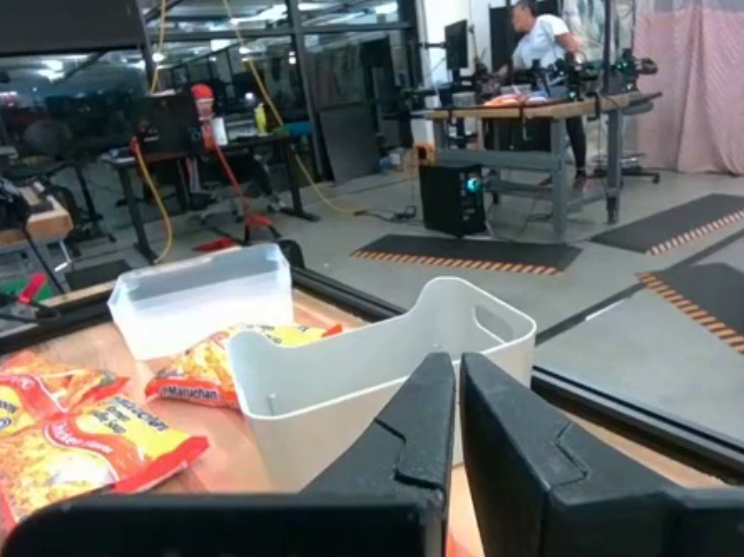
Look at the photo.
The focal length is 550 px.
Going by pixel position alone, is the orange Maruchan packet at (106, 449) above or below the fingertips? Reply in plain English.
The orange Maruchan packet at (106, 449) appears below the fingertips in the 2D image.
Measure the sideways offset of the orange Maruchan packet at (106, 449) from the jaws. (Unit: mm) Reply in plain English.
Maybe 210 mm to the left.
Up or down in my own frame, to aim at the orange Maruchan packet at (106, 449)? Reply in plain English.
Go down.
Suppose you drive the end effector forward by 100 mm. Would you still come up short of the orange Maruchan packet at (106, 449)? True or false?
true
